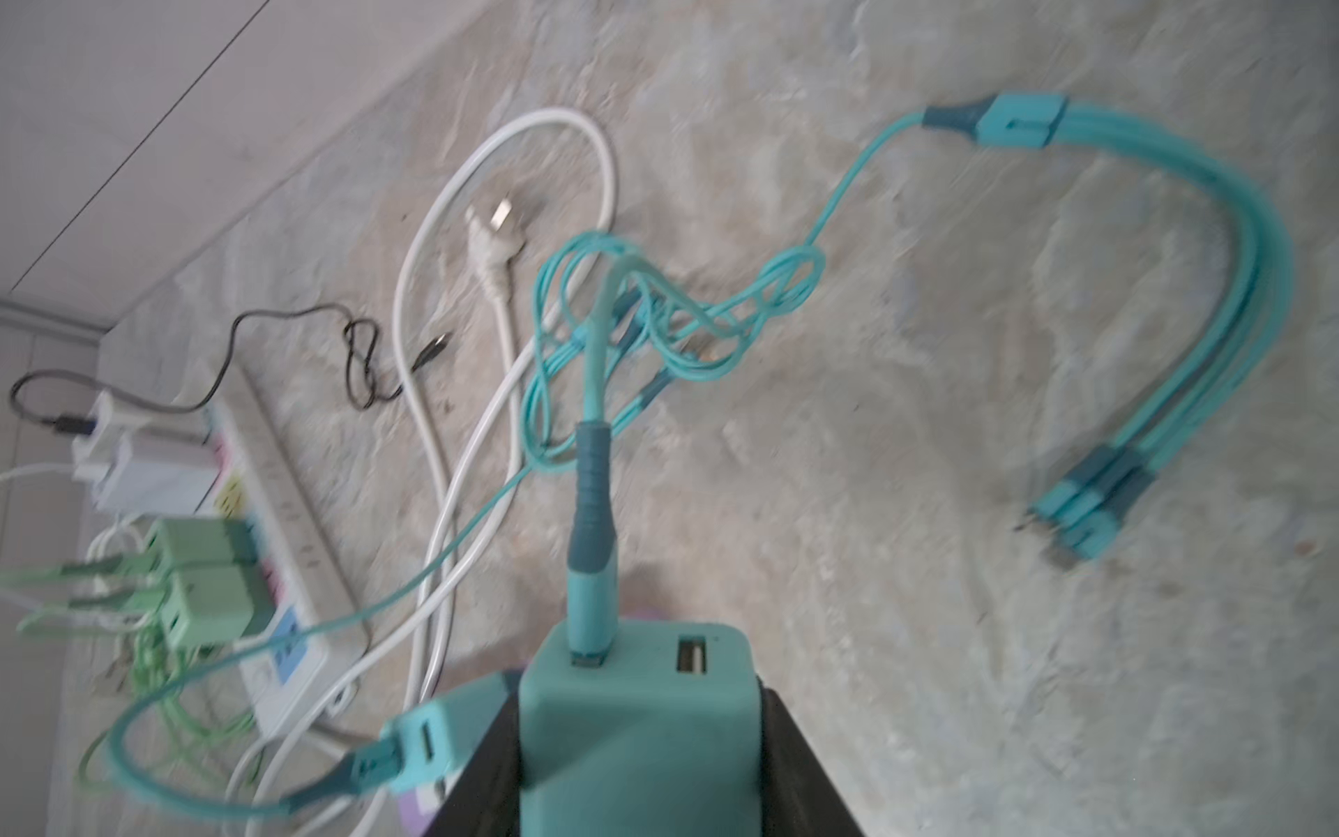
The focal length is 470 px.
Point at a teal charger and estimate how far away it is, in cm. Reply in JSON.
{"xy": [639, 730], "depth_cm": 7.5}
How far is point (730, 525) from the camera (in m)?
0.21
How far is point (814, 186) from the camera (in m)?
0.22
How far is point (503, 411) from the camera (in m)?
0.29
